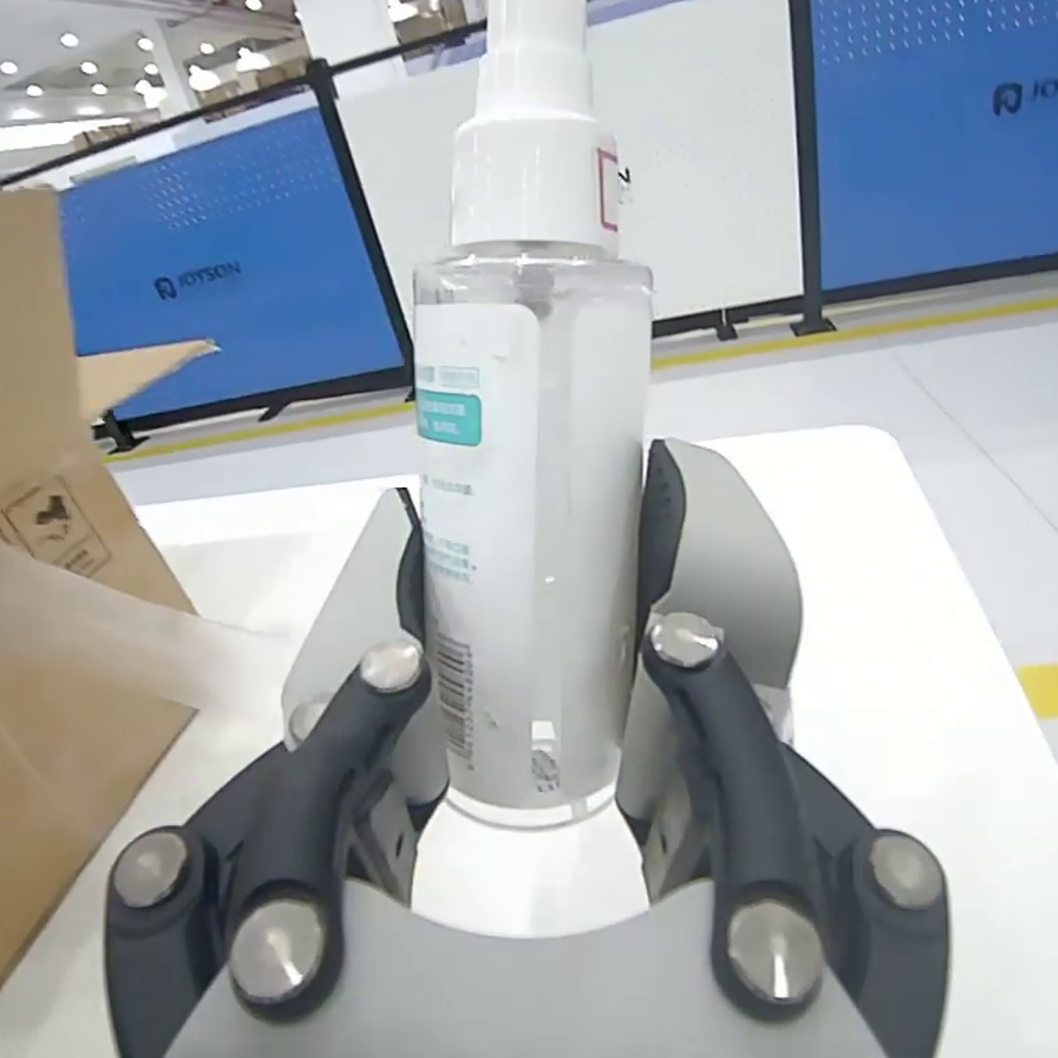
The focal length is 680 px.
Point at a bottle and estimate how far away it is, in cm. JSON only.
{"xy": [532, 326], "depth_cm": 9.3}
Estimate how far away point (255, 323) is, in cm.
257.8
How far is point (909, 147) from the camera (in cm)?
207.0
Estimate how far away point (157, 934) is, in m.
0.062
